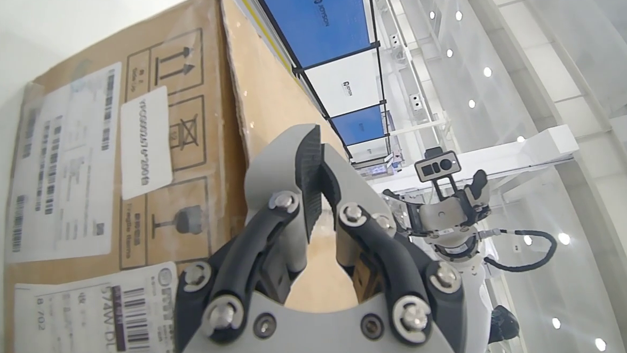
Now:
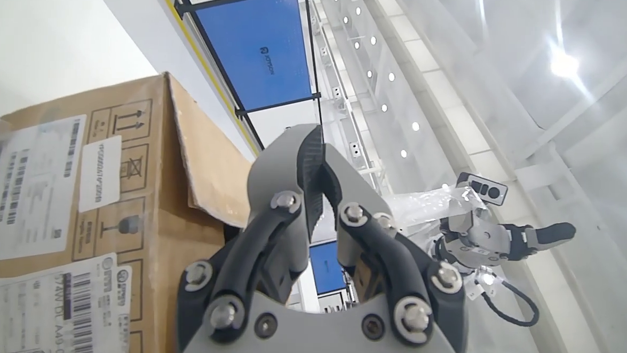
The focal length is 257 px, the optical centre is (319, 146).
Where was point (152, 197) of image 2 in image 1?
[216, 177]
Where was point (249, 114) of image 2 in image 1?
[307, 71]
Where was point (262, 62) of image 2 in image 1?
[314, 14]
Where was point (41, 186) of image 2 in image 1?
[78, 163]
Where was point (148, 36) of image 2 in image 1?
out of view
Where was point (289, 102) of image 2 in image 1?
[346, 55]
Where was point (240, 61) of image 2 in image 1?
[292, 15]
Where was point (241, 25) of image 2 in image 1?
out of view
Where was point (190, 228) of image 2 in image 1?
hidden
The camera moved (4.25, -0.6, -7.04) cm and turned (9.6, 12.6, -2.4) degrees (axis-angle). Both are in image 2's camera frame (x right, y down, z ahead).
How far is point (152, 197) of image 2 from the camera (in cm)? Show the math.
In image 1: (216, 177)
Lens distortion: small
With the camera's turn undone = (216, 177) rotated by (-9.6, -12.6, 2.4) degrees = (135, 223)
Shift in y = 223 - 197 = 26 px
Pixels from centre = 223 - 146 = 77 px
Depth = (focal length × move down - pixels from centre × move ahead) / shift = (257 × (-0.6) - 77 × (-7.04)) / 26 = (-154.2 - (-542.08)) / 26 = 387.88 / 26 = 14.9 cm
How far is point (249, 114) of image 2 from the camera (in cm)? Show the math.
In image 1: (307, 71)
Lens distortion: small
With the camera's turn undone = (307, 71) rotated by (-9.6, -12.6, 2.4) degrees = (252, 113)
Shift in x = 252 - 249 = 3 px, too small to triangulate
Depth ≈ 336.9 cm
